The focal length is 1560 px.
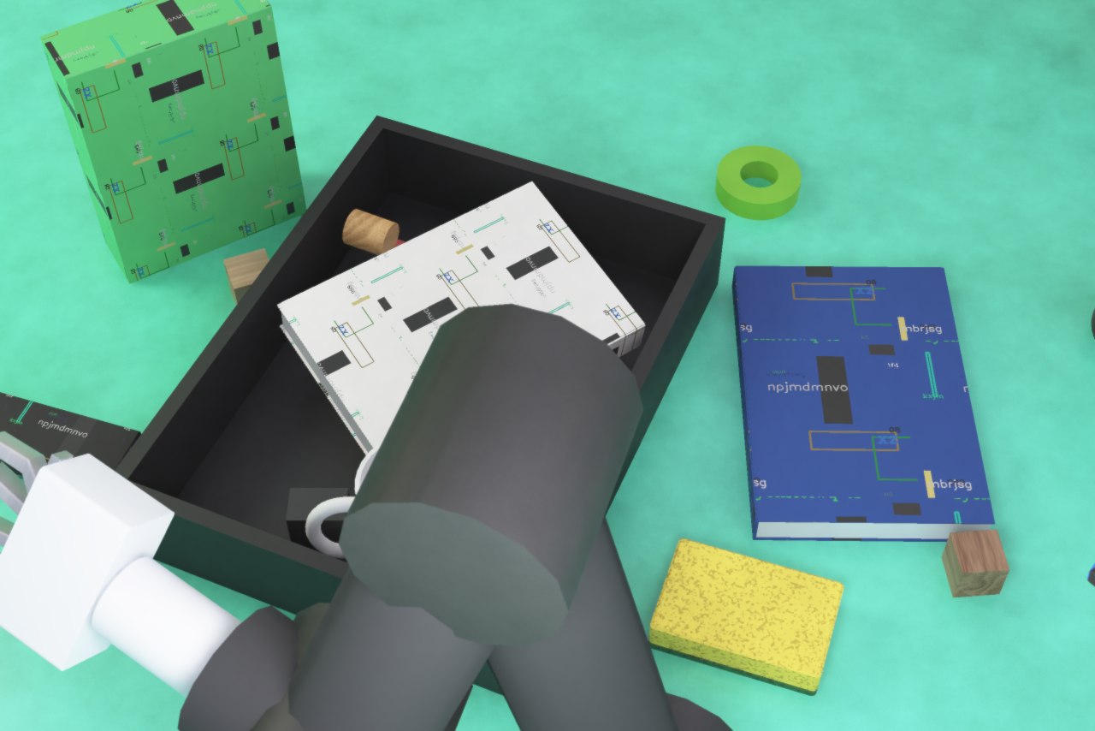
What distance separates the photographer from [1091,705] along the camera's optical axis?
3.348ft

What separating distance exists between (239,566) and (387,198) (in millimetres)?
392

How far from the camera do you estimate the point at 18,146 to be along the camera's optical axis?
136.1cm

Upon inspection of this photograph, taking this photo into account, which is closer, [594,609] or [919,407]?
[594,609]

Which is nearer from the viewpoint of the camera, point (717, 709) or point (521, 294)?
point (717, 709)

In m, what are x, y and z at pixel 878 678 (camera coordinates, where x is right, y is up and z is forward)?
(0.218, -0.207, 1.033)

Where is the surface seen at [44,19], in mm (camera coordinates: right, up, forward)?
(-474, 326, 1472)

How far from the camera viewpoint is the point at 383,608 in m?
0.662

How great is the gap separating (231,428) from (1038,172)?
2.327ft

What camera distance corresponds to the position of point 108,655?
1046 mm

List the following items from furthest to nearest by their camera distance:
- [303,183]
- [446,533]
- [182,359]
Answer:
[303,183] > [182,359] > [446,533]

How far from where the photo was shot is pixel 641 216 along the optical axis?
47.92 inches

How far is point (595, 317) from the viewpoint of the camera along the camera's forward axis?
1.152m

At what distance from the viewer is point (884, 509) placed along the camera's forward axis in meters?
1.089

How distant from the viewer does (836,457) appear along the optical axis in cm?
111.8

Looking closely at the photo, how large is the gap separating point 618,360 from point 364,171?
2.115 feet

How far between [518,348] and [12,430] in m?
0.611

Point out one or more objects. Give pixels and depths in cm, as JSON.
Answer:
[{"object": "sponge", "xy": [746, 616], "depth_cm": 103.0}, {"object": "book", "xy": [855, 406], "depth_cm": 114.7}]
